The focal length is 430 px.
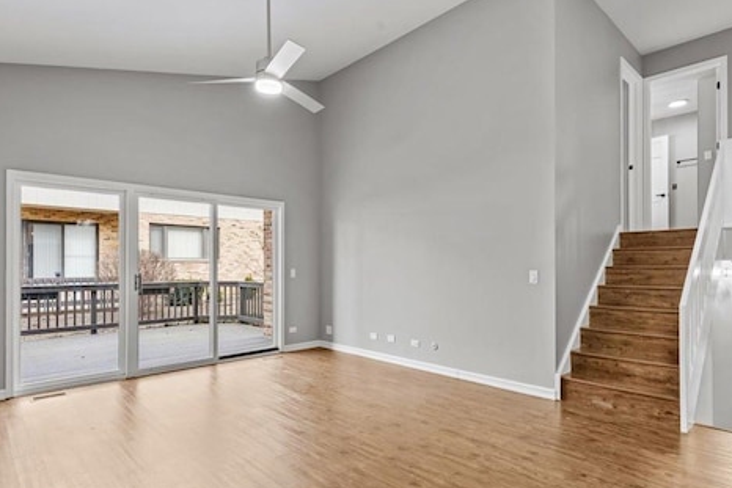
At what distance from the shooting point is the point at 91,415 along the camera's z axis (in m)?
3.69

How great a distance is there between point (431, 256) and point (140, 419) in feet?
11.5

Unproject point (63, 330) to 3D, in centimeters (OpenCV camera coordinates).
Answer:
(-385, 110, 529)

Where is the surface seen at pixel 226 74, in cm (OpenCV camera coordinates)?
(-182, -219, 568)

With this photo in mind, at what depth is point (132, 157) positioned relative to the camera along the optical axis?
510cm

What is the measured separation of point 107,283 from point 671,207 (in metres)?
8.77

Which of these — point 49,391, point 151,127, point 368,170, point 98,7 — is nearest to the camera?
point 98,7

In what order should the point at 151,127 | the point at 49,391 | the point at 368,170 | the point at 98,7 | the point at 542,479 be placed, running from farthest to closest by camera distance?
1. the point at 368,170
2. the point at 151,127
3. the point at 49,391
4. the point at 98,7
5. the point at 542,479

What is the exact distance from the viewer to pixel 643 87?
634 cm

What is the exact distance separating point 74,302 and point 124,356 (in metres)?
1.00

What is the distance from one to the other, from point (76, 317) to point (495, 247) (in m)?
5.17

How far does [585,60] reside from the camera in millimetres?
4877

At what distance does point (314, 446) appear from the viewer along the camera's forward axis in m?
3.06

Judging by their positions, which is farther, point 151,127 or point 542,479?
point 151,127

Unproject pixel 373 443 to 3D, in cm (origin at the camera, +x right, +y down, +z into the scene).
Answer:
(5, 148, 312)

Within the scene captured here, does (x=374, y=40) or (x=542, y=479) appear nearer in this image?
(x=542, y=479)

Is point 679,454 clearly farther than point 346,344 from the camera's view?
No

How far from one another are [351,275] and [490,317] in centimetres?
237

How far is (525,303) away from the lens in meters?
4.39

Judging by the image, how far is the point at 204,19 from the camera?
13.6 ft

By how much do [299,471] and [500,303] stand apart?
2.77 metres

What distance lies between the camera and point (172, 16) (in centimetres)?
397

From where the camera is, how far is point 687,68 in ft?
19.6
